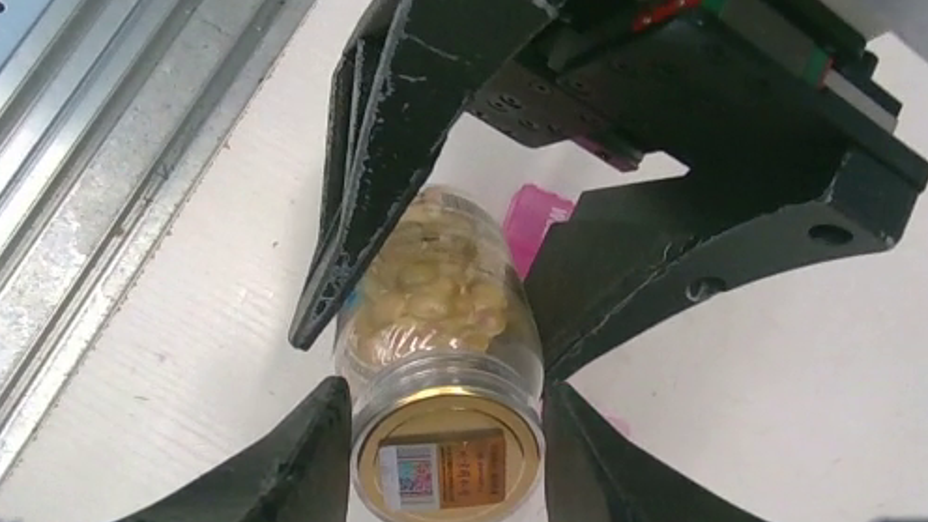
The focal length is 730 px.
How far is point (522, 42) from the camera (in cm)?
11.6
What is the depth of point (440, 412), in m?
0.139
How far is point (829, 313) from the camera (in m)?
0.377
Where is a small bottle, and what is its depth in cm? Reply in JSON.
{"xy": [436, 348], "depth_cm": 15.1}
